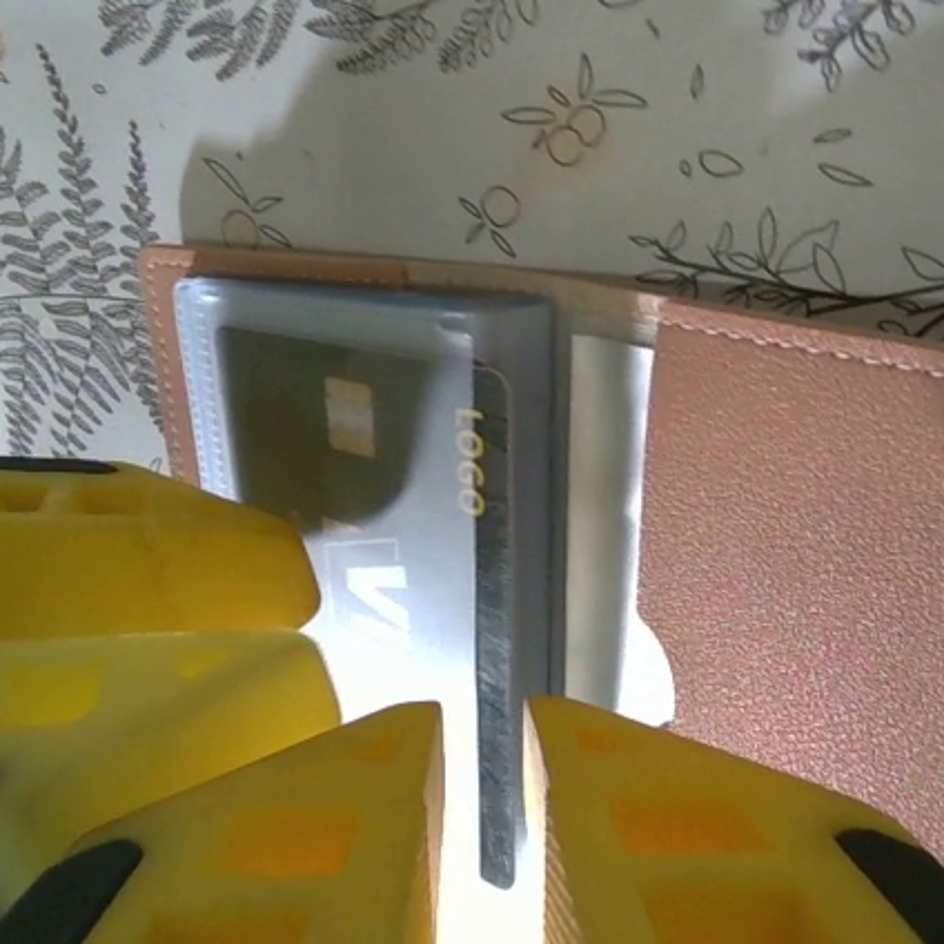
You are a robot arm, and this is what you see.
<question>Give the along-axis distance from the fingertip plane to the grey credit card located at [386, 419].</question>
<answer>Around 3.8 centimetres.</answer>
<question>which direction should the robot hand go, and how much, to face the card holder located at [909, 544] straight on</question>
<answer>Right by 4.5 centimetres, up by 1.9 centimetres.</answer>
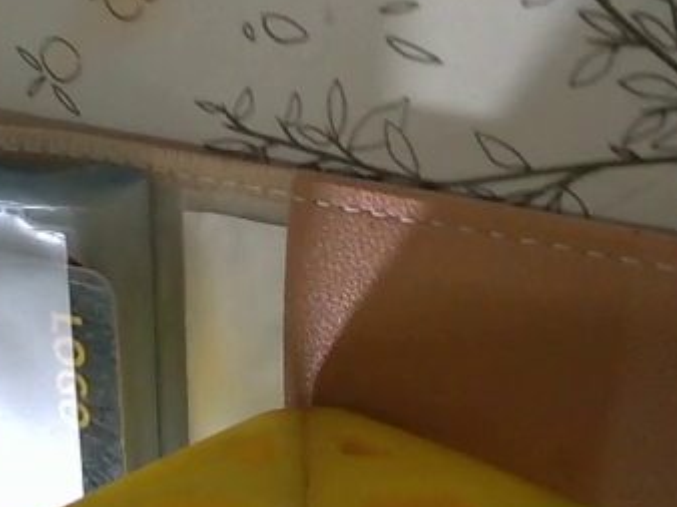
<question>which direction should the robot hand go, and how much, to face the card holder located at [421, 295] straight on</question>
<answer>Right by 1.2 centimetres, up by 2.3 centimetres.</answer>
